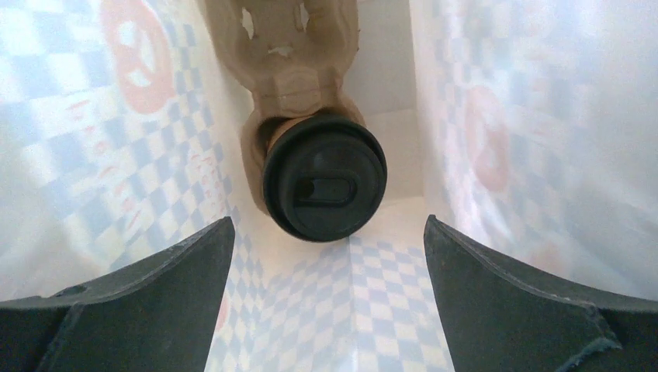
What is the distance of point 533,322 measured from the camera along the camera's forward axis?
0.069m

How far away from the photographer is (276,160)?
21.7 cm

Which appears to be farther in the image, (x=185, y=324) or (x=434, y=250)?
(x=434, y=250)

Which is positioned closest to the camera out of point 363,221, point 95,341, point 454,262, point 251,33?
point 95,341

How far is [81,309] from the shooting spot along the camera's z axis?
0.188ft

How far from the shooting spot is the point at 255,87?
9.93 inches

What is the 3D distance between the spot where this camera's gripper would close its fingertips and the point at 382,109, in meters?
0.188

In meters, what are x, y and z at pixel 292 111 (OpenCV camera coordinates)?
(-0.030, -0.057, 0.256)

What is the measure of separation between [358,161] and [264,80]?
0.100 m

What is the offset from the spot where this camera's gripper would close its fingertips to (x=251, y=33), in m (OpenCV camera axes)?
(-0.061, -0.137, 0.112)

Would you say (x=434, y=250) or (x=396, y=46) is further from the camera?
(x=396, y=46)

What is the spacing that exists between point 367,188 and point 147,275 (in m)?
0.160

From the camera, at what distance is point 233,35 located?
25.4 centimetres

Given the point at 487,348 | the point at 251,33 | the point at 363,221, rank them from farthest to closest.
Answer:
1. the point at 251,33
2. the point at 363,221
3. the point at 487,348

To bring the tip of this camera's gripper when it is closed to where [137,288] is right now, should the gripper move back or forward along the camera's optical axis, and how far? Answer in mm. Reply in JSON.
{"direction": "back", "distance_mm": 75}

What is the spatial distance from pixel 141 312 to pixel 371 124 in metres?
0.267

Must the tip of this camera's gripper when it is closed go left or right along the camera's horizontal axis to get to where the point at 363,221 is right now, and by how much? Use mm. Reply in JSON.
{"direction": "right", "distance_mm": 24}

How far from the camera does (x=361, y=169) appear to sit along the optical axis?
0.219 meters

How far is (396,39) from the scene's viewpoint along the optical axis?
284 millimetres

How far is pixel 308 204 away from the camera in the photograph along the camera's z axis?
225mm

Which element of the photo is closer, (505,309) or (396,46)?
(505,309)

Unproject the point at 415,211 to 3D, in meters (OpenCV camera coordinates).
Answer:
(0.086, 0.026, 0.343)

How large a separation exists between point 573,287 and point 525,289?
0.51 inches

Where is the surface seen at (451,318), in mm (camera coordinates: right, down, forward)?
(41, 46, 115)

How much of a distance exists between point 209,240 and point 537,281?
9.9 cm

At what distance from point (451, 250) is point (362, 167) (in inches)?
4.38

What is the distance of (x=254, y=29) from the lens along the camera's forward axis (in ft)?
0.862
